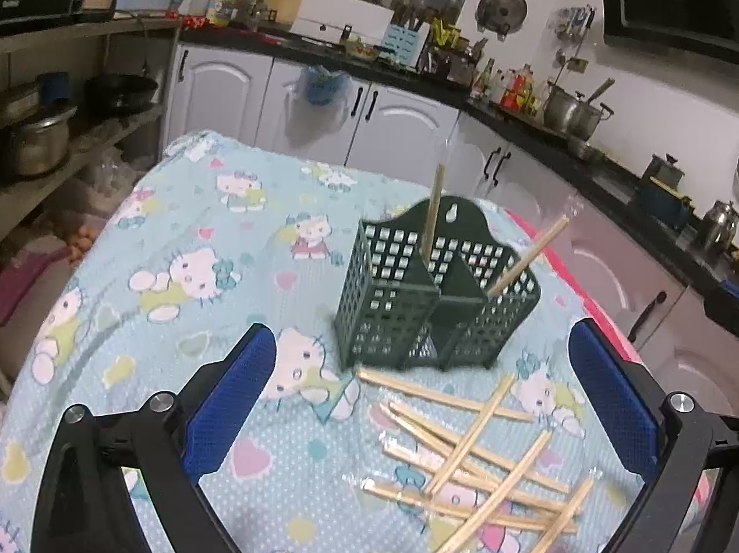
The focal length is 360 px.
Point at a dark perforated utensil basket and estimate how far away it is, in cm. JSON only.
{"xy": [403, 313], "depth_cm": 29.6}
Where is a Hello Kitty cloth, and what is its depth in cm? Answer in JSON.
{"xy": [229, 236], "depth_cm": 41.0}
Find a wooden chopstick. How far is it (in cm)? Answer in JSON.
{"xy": [377, 378], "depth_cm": 30.9}
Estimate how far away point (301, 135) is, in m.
1.391
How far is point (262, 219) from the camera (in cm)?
47.0
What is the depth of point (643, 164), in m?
1.200
